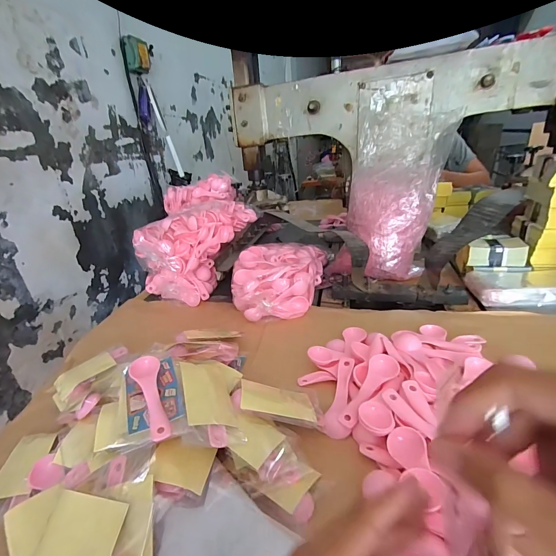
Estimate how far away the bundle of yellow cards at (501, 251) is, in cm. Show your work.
Endpoints: (468, 251), (528, 251)
True size ≈ 12.4 cm
Size in the image = 528 - 468 = 60 px
Focal length ≈ 320 px
Distance from the camera = focal length * true size / size in the image = 320 * 12.4 / 60 = 66.1 cm
